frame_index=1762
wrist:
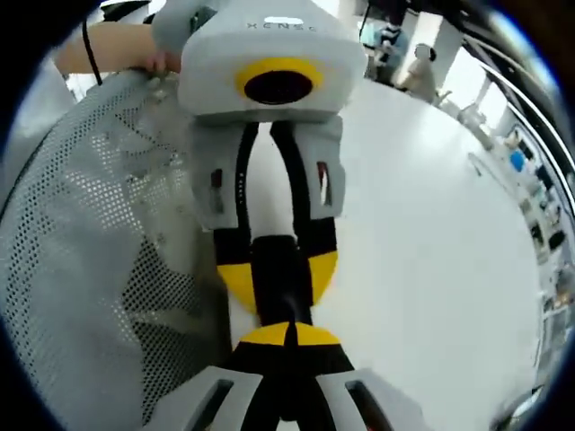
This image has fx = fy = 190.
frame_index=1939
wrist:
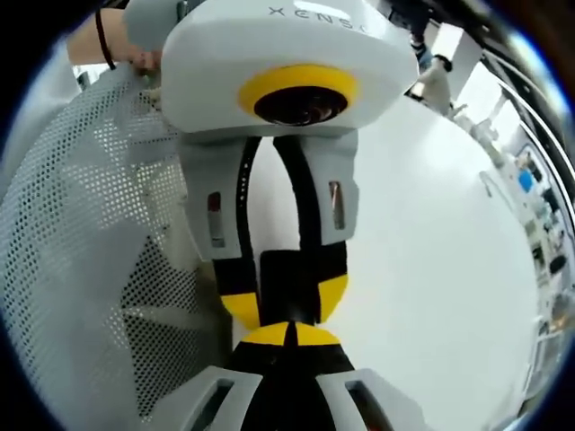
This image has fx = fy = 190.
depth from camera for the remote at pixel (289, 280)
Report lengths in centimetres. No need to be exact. 13 cm
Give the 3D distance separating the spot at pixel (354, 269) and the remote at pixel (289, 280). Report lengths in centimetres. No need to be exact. 7 cm
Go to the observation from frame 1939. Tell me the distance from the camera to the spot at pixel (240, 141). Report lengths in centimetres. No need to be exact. 7 cm
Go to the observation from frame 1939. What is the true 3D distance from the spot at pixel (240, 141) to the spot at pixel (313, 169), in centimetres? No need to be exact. 4 cm
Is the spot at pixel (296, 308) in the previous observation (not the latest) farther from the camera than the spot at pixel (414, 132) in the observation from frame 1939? No
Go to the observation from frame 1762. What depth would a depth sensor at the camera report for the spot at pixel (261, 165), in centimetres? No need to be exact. 21 cm
